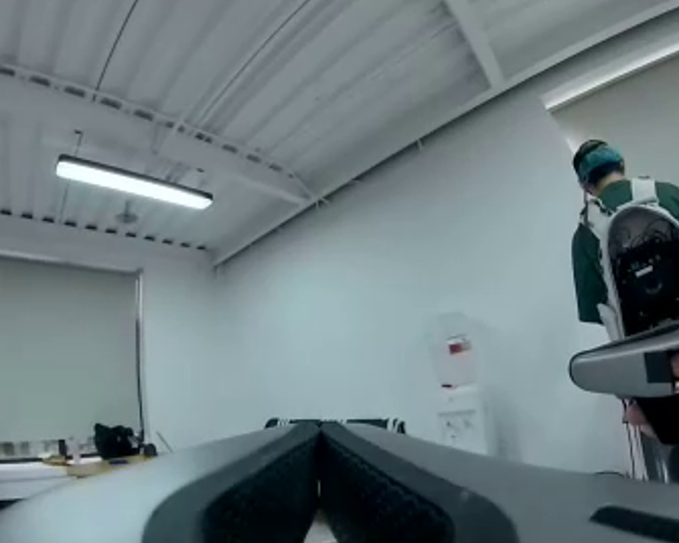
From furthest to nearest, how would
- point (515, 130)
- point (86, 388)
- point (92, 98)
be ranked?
point (86, 388), point (515, 130), point (92, 98)

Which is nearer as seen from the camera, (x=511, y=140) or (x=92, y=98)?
(x=92, y=98)

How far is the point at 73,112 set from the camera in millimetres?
1448

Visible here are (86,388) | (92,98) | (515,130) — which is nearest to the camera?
(92,98)

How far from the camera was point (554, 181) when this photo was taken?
1.80 meters

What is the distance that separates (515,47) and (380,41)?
1.01m

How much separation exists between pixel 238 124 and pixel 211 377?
3134 mm

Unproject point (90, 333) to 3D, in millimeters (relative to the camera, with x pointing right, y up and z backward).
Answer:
(-2863, -723, -2865)

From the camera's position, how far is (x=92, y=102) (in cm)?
153.6

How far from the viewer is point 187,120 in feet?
6.45

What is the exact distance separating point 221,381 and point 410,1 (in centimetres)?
439.1

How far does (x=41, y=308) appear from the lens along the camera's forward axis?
2510 mm

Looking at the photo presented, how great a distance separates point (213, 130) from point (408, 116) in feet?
5.15

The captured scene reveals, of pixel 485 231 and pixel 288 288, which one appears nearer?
pixel 485 231

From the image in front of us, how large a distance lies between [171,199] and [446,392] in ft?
8.02

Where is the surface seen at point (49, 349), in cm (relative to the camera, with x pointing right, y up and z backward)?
(-313.5, -86.2, -247.1)

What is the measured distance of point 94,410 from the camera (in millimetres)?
2651

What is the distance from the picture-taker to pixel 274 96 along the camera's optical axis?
1960 millimetres

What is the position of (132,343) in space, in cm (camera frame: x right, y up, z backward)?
(-251.2, -88.9, -322.2)

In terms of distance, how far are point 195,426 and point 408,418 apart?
8.853ft

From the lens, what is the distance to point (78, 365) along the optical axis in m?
2.66

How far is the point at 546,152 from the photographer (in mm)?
1840
